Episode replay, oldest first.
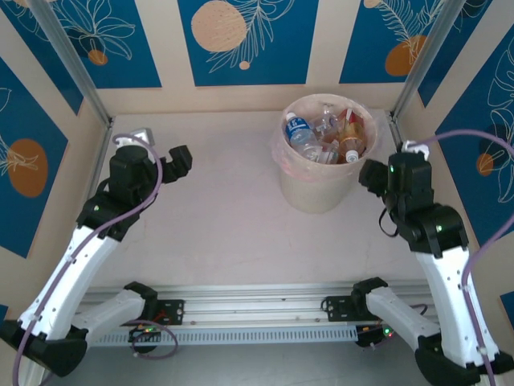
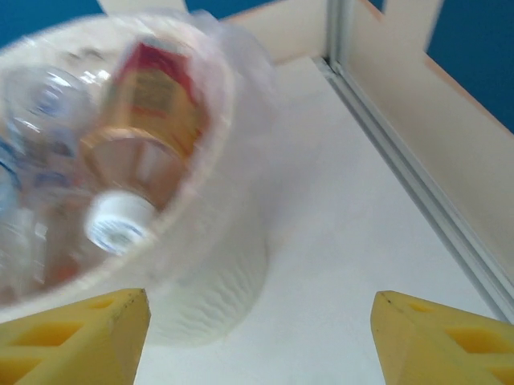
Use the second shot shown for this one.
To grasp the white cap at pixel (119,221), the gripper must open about 32 mm.
